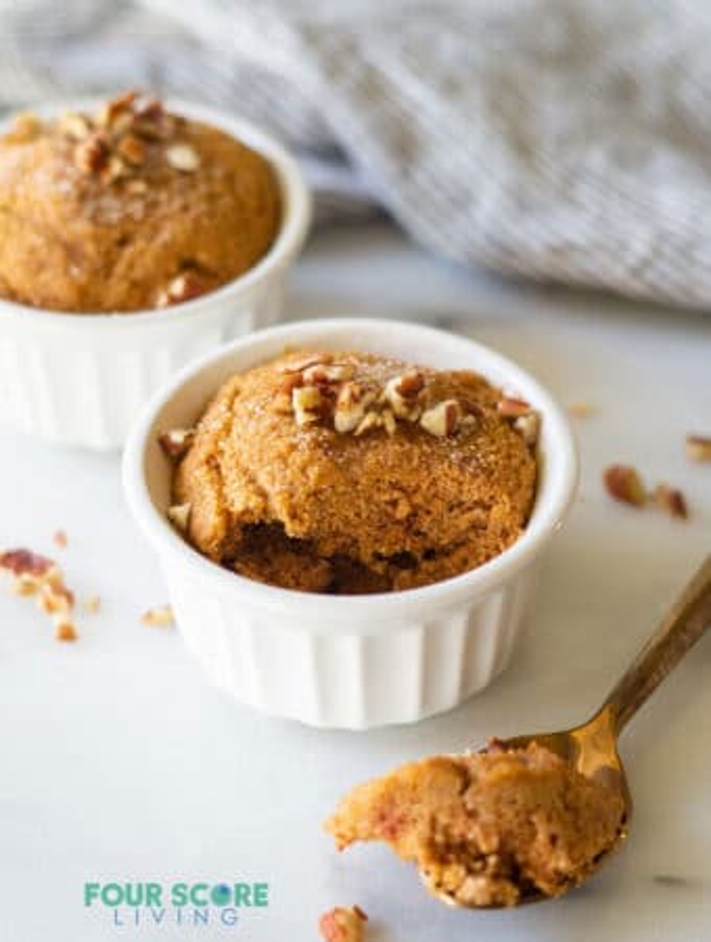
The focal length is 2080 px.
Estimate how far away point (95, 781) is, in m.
0.422
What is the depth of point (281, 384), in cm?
43.0
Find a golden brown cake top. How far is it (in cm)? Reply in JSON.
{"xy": [354, 474], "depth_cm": 41.5}
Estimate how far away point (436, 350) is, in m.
0.459
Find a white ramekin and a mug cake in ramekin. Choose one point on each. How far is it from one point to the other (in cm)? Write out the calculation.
White ramekin: pixel (350, 631), depth ≈ 40.2 cm
Mug cake in ramekin: pixel (350, 513), depth ≈ 41.5 cm
Gap in the image plane ≈ 2.2 cm
Depth gap = 41.5 − 40.2 = 1.3 cm
Total distance = √(gap in the image plane² + depth gap²) = √(2.2² + 1.3²) = 2.6 cm
